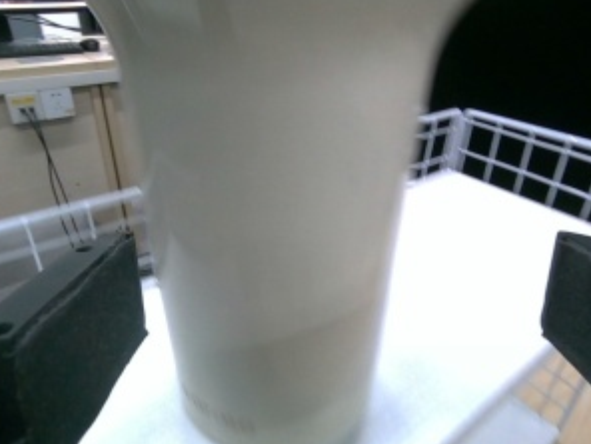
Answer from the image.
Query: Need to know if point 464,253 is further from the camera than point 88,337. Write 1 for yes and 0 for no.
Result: 1
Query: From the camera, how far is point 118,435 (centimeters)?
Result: Approximately 16.0 cm.
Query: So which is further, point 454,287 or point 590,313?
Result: Point 454,287.
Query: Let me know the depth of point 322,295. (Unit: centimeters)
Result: Approximately 11.8 cm.
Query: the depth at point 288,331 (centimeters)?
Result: Approximately 12.0 cm.
